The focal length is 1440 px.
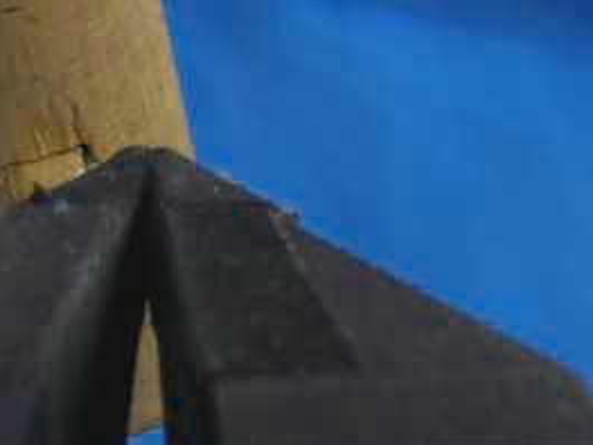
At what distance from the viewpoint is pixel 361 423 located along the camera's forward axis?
92mm

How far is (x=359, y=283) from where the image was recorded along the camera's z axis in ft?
0.386

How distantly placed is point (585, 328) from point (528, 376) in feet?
1.585

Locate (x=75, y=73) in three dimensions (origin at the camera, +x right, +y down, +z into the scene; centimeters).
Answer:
(-2.9, -2.0, 18.8)

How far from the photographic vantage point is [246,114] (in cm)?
63.9

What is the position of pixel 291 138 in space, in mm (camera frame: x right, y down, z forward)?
(-2, -37, 633)

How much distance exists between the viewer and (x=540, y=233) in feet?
2.030

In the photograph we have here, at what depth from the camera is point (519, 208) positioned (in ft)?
2.072

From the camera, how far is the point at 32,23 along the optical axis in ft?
0.592

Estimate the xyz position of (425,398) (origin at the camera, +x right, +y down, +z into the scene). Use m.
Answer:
(0.008, 0.011, 0.093)

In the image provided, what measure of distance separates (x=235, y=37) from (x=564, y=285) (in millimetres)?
202

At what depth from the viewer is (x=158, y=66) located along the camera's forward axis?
0.205m

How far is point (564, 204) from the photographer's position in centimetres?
64.1

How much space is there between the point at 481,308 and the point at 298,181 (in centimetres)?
49.8

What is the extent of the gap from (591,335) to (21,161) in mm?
408

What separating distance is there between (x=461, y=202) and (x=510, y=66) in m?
0.132

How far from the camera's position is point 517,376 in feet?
0.325
